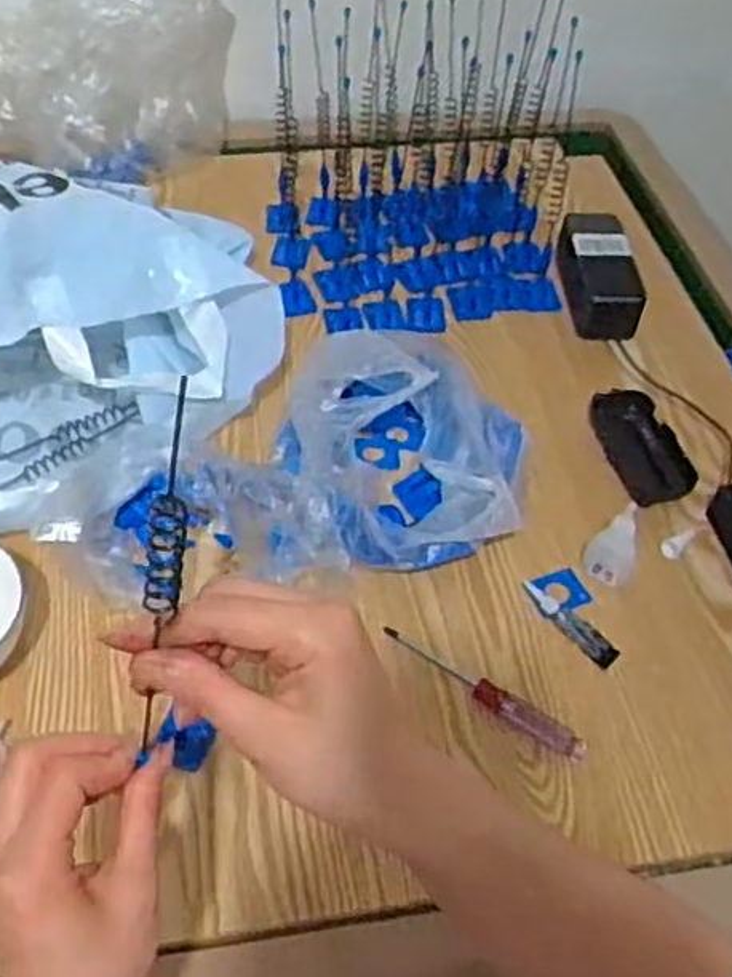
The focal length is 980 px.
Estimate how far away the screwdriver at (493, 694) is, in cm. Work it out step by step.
Edges: (383, 629), (582, 754)
True span across the line of sight ≈ 15.3 cm
Apparent span = √((582 - 383)² + (754 - 629)²) = 235 px
Distance = focal length × true span / apparent span = 980 × 15.3 / 235 = 63.8 cm
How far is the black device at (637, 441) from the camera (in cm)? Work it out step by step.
Edges: (608, 391), (673, 502)
True span across the line of sight ≈ 10.3 cm
Apparent span = √((673 - 608)² + (502 - 391)²) = 129 px
Distance = focal length × true span / apparent span = 980 × 10.3 / 129 = 78.2 cm
